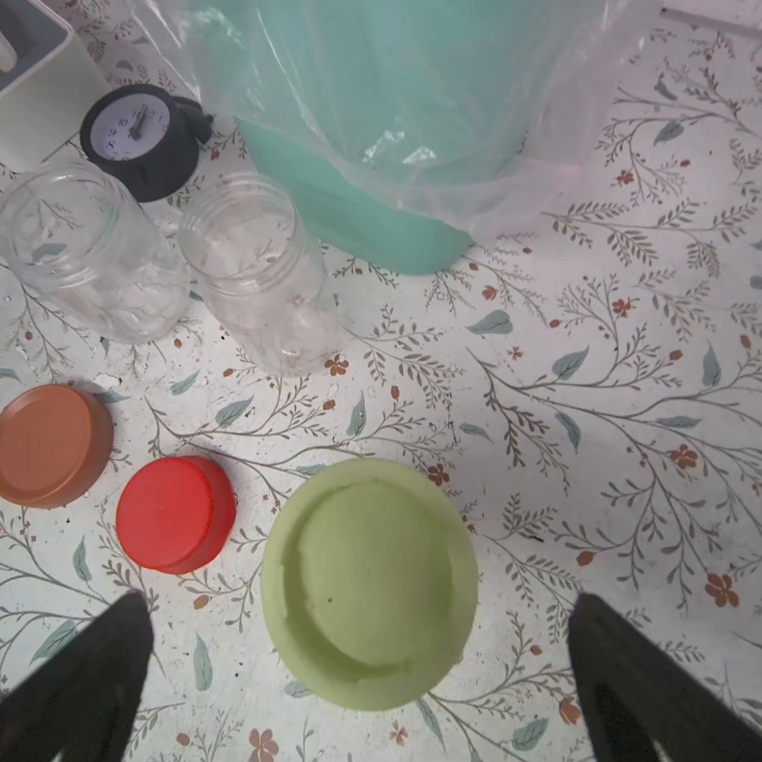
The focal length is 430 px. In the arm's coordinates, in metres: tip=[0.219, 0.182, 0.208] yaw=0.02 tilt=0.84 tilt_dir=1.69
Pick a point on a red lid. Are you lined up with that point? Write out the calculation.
Red lid: pixel (175, 503)
Where the gripper would land if lowered vertically: (383, 595)
Error right in the image ≈ -0.138 m
Error up in the image ≈ 0.042 m
Image right, in the arm's axes = (cos(yaw), sin(yaw)) = (cos(0.02), sin(0.02)) = (1.000, 0.020)
Image up, in the arm's axes = (-sin(yaw), cos(yaw)) = (-0.020, 1.000)
Move = error right × image right + error up × image up = -0.138 × (1.000, 0.020) + 0.042 × (-0.020, 1.000) = (-0.139, 0.039) m
Goal = tip + move = (0.219, 0.182) + (-0.139, 0.039) = (0.080, 0.221) m
Length of the move = √((-0.139)² + 0.039²) = 0.144 m
Lined up (within 0.02 m)? 0.144 ≥ 0.02, so no
